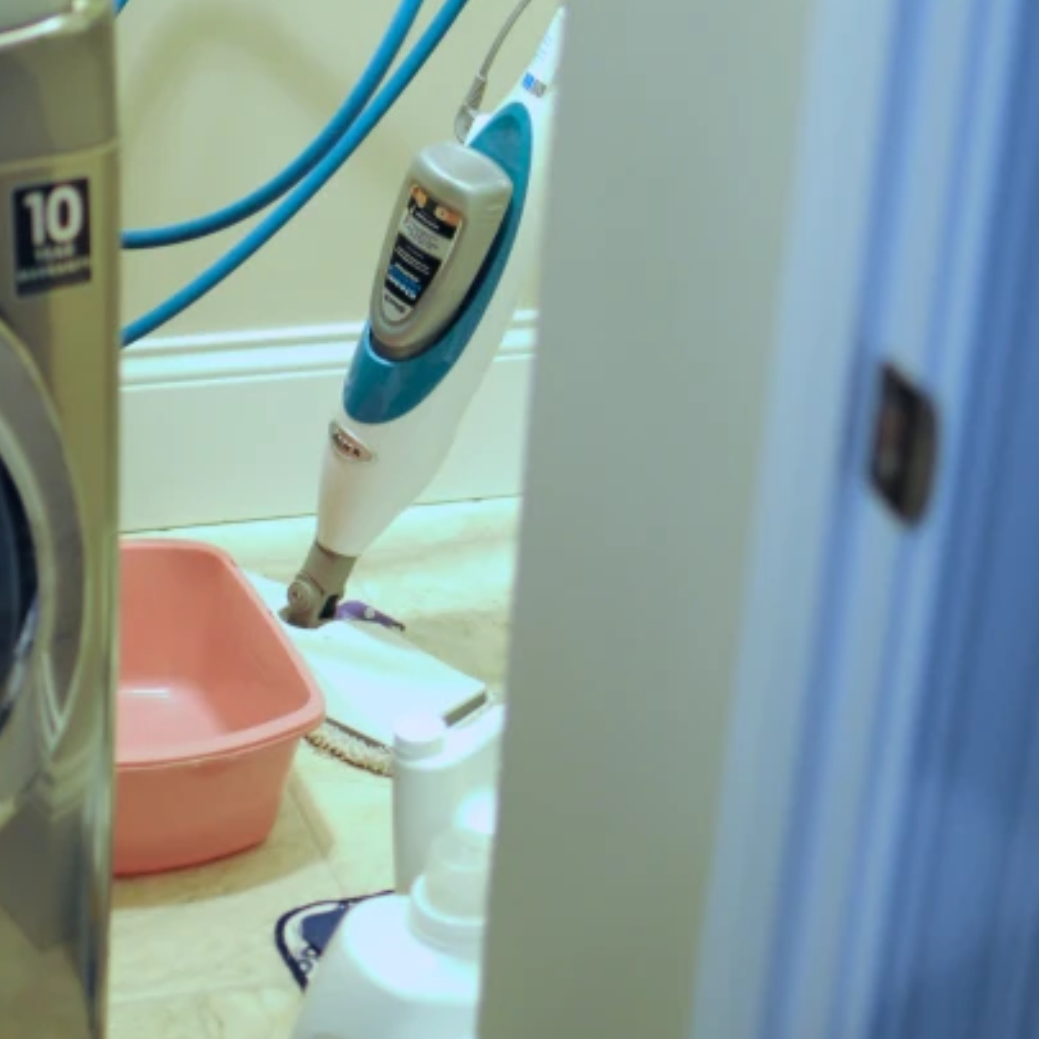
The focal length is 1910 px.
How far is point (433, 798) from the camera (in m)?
1.103
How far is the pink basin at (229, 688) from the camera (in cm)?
150.4
